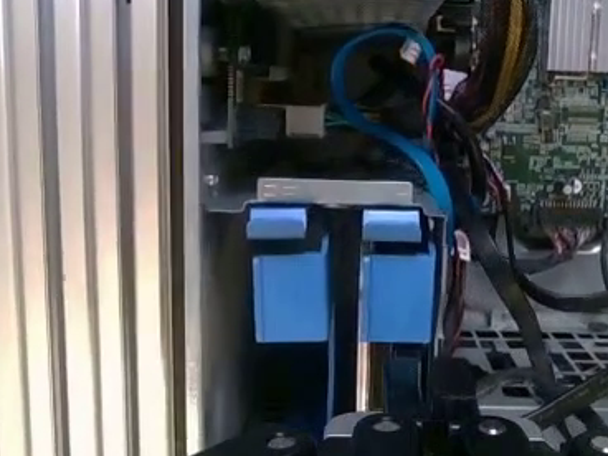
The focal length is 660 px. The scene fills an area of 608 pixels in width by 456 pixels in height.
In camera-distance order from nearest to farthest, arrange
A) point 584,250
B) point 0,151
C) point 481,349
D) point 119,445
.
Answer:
1. point 481,349
2. point 584,250
3. point 0,151
4. point 119,445

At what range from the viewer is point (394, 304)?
0.189 meters

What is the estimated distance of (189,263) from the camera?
0.181m

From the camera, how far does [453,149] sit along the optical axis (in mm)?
242

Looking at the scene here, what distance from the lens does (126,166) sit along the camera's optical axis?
1.157 feet

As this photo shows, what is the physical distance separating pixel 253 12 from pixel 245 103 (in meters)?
0.028

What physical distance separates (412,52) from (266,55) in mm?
55

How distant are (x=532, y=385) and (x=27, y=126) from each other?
0.919ft

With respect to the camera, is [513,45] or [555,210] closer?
[513,45]

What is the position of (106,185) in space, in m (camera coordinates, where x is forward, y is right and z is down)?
(0.355, -0.103, -0.023)

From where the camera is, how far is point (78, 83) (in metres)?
0.346

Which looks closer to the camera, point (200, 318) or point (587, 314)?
point (200, 318)

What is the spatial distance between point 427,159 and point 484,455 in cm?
13.7

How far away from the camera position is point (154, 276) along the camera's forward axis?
36.3 centimetres

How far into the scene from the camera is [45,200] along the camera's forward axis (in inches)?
14.16

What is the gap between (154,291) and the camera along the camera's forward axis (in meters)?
0.365

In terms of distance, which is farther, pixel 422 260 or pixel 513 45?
pixel 513 45

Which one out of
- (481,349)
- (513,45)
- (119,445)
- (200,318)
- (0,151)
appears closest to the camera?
(200,318)

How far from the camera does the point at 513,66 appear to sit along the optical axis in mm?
231

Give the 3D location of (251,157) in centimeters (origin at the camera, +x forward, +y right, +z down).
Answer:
(21.0, -1.6, -2.3)

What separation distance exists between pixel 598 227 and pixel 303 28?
0.186m

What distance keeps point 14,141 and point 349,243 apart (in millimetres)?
233

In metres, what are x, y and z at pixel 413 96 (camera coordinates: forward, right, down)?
(0.243, 0.042, -0.050)
